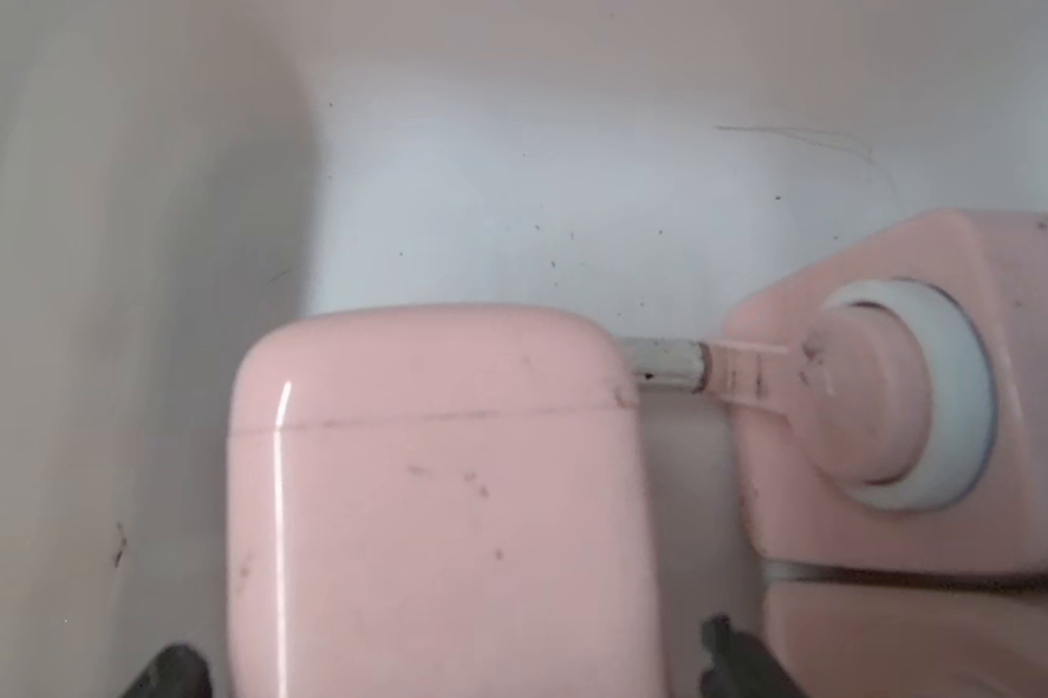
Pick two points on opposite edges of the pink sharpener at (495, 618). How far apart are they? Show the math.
Actual span ≈ 5.0 cm
Edge pixels: (230, 649), (659, 600)
Apparent span = √((659 − 230)² + (649 − 600)²) = 432 px
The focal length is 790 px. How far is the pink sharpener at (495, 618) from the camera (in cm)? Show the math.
Depth = focal length × actual span / apparent span = 790 × 5.0 / 432 = 9.1 cm
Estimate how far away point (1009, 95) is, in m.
0.181
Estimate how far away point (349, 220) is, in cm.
18.4
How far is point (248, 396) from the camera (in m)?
0.095
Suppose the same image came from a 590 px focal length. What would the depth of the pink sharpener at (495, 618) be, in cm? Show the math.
Depth = focal length × actual span / apparent span = 590 × 5.0 / 432 = 6.8 cm
